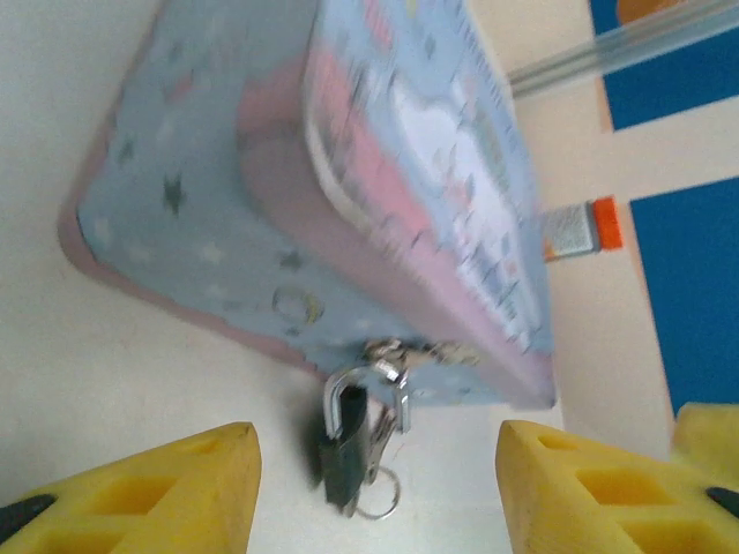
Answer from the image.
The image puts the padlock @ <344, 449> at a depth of 14.9 centimeters.
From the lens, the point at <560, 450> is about 7.6 centimeters away.
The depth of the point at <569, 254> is 43.7 centimeters.
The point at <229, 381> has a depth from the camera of 13.8 centimeters.
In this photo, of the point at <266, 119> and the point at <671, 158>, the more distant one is the point at <671, 158>.
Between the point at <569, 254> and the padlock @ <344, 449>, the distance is 36.0 centimeters.
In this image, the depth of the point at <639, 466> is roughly 7.0 centimeters.
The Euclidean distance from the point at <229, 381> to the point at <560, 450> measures 9.7 centimeters.
